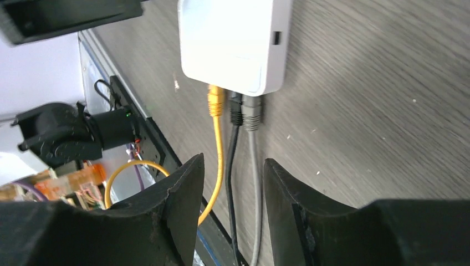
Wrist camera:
[request] do i go right to grab the yellow plug seen at (215, 102)? True or false?
[reply] false
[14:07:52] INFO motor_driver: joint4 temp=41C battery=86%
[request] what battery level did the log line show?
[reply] The log line showed the battery at 86%.
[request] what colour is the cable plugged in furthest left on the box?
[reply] yellow-orange
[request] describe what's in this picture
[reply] A wrist or gripper camera view of a small white box with three cables plugged into it on a grey wood-look surface, with black gripper fingers at the bottom edge and another black gripper and more cables at the left.
